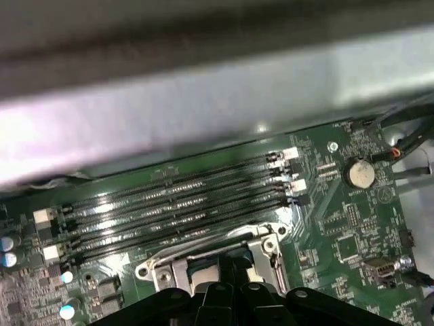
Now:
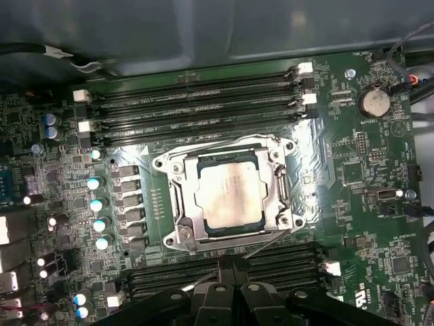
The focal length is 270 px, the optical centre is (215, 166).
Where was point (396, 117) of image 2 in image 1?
[381, 184]
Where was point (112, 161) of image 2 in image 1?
[88, 277]
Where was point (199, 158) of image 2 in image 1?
[188, 260]
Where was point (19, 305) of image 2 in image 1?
out of view
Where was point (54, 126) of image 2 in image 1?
[12, 251]
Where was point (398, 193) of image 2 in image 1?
[396, 266]
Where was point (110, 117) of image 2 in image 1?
[80, 228]
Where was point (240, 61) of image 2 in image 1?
[220, 148]
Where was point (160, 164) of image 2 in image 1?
[144, 272]
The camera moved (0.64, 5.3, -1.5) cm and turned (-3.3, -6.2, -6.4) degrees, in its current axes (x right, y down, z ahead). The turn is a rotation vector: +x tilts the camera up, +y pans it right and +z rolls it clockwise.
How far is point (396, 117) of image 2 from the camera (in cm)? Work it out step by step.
In image 1: (381, 184)
Lens distortion: small
Without the rotation = (381, 184) rotated by (3.3, 6.2, 6.4) degrees = (421, 191)
Parallax in y = 191 − 117 = 74 px
Pixels from centre = 191 − 166 = 25 px
Depth = (focal length × move down − pixels from centre × move ahead) ÷ parallax = (270 × 5.3 − 25 × (-1.5)) ÷ 74 = (1431 − (-37.5)) ÷ 74 = 1468.5 ÷ 74 = 19.8 cm
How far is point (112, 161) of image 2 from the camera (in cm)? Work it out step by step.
In image 1: (88, 277)
Lens distortion: small
Without the rotation = (88, 277) rotated by (3.3, 6.2, 6.4) degrees = (114, 243)
Parallax in y = 243 − 161 = 82 px
Pixels from centre = 243 − 166 = 77 px
Depth = (focal length × move down − pixels from centre × move ahead) ÷ parallax = (270 × 5.3 − 77 × (-1.5)) ÷ 82 = (1431 − (-115.5)) ÷ 82 = 1546.5 ÷ 82 = 18.9 cm
